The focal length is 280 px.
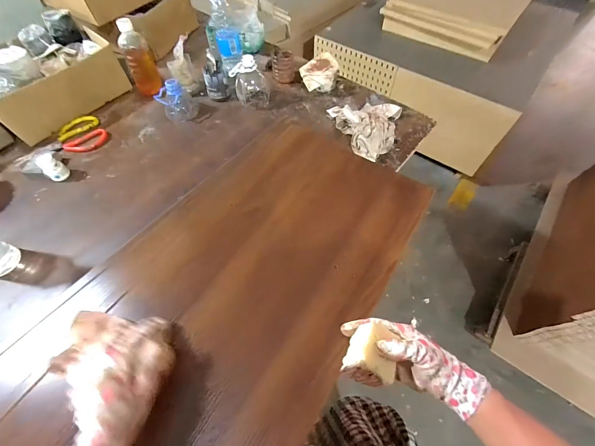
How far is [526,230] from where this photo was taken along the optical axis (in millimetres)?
1314

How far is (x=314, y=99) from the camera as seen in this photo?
2.573 ft

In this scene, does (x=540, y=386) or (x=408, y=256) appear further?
(x=408, y=256)

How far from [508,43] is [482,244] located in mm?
983

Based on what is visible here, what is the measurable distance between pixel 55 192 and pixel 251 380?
61.0 cm

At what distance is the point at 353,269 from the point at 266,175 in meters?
0.245

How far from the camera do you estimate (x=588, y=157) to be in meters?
1.332

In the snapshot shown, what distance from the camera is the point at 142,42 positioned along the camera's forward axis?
0.697m

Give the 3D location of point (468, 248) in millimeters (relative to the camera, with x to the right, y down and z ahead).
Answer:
(886, 133, 1446)

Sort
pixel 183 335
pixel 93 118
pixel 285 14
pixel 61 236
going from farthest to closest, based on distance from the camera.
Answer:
pixel 285 14 → pixel 93 118 → pixel 61 236 → pixel 183 335

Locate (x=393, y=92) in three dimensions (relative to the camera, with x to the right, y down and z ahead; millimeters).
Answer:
(480, -649, 1393)

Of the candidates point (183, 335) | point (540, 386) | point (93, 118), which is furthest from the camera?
point (540, 386)

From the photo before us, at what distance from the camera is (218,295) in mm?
445

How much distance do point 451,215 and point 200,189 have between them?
55.40 inches

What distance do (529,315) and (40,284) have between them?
1.454m

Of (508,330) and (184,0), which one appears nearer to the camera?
(184,0)

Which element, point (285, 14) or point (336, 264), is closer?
point (336, 264)

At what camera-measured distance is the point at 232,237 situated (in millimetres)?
494

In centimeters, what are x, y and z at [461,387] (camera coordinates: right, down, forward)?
(19.8, 19.8, 33.6)

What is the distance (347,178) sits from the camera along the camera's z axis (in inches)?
21.60

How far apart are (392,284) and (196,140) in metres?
1.058

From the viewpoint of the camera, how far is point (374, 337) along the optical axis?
1.150 feet

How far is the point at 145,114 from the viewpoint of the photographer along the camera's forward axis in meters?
0.752
